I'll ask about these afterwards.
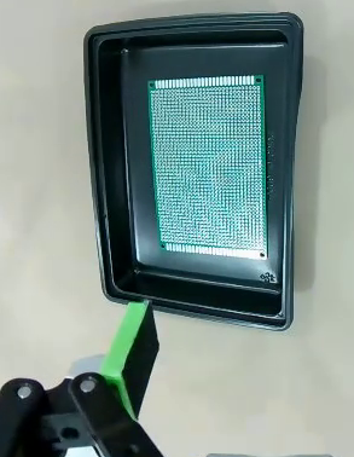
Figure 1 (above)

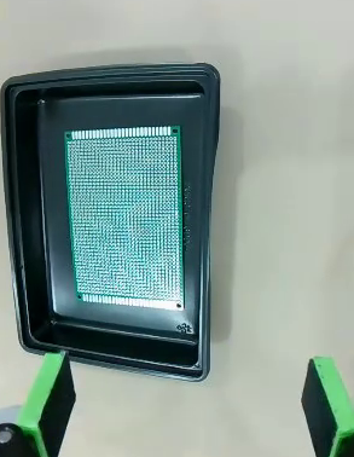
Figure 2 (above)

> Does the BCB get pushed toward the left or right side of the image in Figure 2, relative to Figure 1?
Left
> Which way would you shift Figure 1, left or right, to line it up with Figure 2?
Left
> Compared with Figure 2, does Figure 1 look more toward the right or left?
Left
